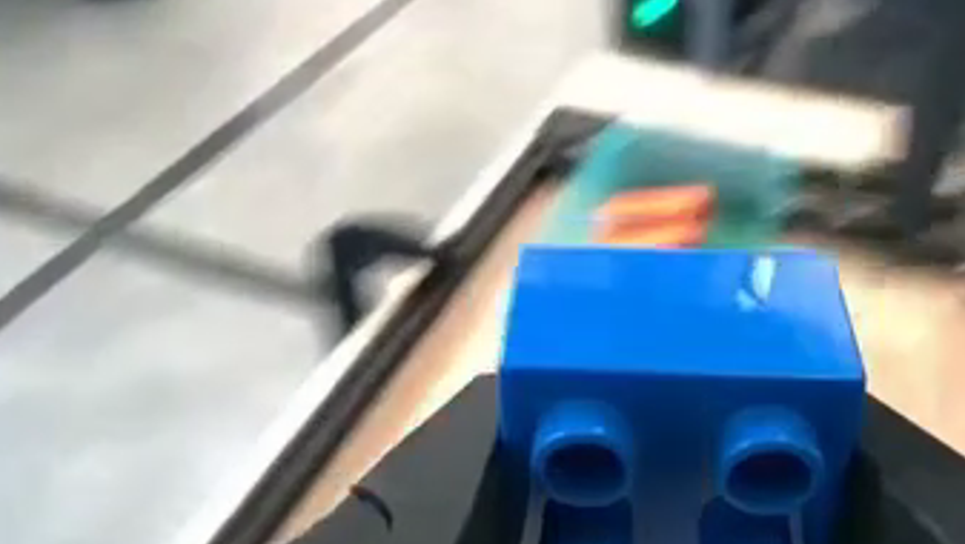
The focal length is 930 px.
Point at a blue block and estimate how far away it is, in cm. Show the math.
Position in the image: (682, 365)
Edges: (522, 508), (834, 508)
Apparent span = 834 - 522 = 312 px
Real span ≈ 3.0 cm
Depth = focal length × real span / apparent span = 930 × 3.0 / 312 = 8.9 cm
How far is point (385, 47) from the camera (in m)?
2.873
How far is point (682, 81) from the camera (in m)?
0.813
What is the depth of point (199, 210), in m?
2.214
